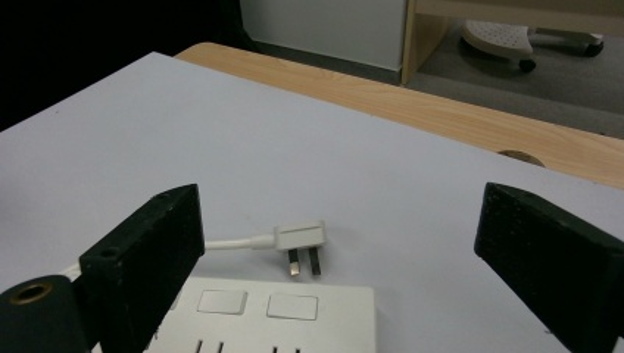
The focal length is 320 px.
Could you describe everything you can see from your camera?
My two black gripper fingers frame a table with a white surface, where a white plug on a cable lies just behind a white power strip with switches. Beyond the white surface there is a light wood edge, and in the background I can see a grey floor and part of something on casters.
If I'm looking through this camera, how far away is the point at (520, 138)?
330 millimetres
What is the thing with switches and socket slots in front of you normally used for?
It is normally used to power several electrical devices from one wall outlet.
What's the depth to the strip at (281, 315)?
187 millimetres
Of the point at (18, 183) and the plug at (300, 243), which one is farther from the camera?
the point at (18, 183)
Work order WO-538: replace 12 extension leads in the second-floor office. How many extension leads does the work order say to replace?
The work order says to replace 12 extension leads.
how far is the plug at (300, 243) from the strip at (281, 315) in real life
47 millimetres
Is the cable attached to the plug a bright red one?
No, the cable attached to the plug is white.
